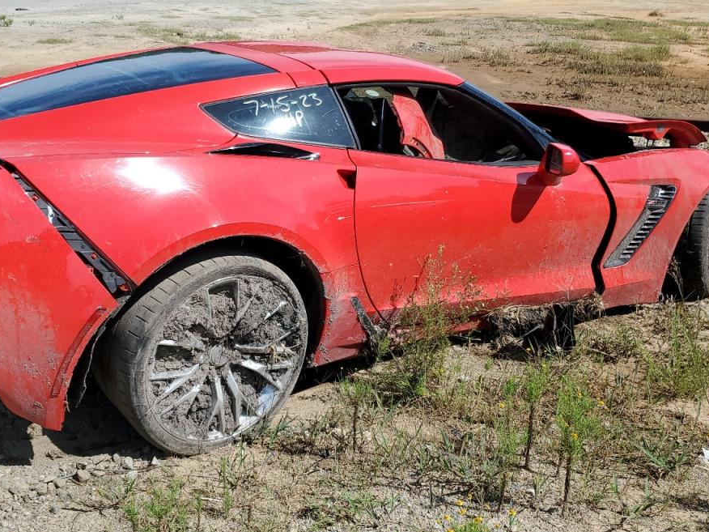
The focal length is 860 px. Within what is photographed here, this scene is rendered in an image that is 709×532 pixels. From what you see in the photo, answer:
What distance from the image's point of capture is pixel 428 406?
390cm

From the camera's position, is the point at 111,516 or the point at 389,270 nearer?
the point at 111,516

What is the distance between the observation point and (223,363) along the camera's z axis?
3371 mm

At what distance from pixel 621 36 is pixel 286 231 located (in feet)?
64.1

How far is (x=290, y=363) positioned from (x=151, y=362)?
2.11 feet

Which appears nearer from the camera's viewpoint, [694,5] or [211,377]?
[211,377]

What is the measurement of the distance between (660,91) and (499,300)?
418 inches

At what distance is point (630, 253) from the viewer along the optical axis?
15.7 ft

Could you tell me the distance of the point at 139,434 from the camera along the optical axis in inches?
134

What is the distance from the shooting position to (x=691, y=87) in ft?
45.8

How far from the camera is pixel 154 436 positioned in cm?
322

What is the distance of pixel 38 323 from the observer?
9.46 ft

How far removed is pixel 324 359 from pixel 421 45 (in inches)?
629

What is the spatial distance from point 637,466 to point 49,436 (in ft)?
7.81

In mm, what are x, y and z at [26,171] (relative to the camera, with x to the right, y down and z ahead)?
(-1113, -321, 2865)

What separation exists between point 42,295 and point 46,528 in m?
0.80

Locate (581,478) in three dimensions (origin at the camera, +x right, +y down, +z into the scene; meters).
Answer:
(0.87, 0.82, 3.42)

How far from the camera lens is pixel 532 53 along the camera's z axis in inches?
705

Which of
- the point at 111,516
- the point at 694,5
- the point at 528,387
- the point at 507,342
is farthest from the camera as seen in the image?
the point at 694,5

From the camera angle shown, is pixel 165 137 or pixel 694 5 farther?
pixel 694 5

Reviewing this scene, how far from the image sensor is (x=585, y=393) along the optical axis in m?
3.90

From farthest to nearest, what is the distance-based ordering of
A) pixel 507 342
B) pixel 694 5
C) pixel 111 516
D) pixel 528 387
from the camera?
pixel 694 5 → pixel 507 342 → pixel 528 387 → pixel 111 516

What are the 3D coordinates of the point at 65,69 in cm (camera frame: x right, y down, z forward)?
(-141, -96, 410)
